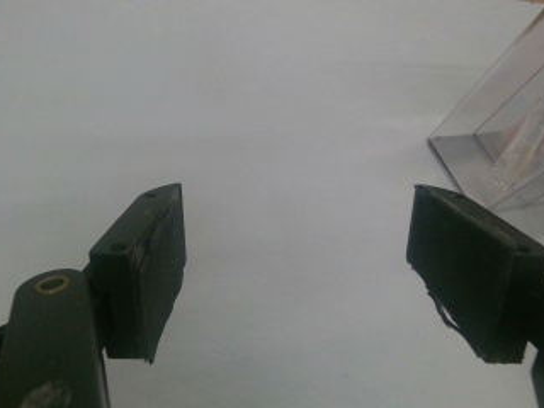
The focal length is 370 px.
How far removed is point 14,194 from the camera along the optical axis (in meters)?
0.146

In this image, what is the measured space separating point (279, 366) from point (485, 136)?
0.601 ft

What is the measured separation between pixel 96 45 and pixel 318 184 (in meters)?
0.149

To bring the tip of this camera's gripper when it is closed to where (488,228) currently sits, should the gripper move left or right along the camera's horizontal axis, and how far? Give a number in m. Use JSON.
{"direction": "right", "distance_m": 0.039}

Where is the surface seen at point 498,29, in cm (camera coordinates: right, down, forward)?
(22.5, -17.3, 37.2)

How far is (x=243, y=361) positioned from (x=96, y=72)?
165mm

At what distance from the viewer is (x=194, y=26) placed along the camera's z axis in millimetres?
241

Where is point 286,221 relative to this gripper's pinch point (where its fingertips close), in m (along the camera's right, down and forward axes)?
(0.000, 0.006, 0.065)

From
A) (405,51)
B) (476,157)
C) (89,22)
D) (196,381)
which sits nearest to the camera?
(196,381)

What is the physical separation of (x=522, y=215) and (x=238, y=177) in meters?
0.174

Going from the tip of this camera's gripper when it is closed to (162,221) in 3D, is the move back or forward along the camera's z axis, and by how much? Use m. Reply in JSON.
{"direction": "back", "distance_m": 0.031}

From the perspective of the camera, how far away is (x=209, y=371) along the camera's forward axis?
13.2 centimetres

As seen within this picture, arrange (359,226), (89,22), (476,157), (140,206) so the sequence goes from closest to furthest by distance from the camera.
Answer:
(140,206), (359,226), (89,22), (476,157)

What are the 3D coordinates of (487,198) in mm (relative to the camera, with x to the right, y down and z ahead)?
(127, -4, 221)

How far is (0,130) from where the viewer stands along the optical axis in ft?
0.526

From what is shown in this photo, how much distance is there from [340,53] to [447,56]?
0.106 metres

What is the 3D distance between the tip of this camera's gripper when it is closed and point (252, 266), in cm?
5.5

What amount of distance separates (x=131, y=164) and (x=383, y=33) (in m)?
0.239

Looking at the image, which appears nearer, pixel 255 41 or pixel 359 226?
pixel 359 226

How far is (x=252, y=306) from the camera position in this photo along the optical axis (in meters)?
0.149

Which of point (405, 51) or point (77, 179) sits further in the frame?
point (405, 51)

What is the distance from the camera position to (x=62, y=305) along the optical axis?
59mm

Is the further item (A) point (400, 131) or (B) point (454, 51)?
(B) point (454, 51)

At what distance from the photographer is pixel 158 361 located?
0.129 metres

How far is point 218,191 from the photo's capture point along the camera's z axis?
17.5 cm

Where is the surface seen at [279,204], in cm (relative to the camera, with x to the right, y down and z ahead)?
(0.4, 0.0, 18.1)

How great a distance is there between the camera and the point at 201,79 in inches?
8.46
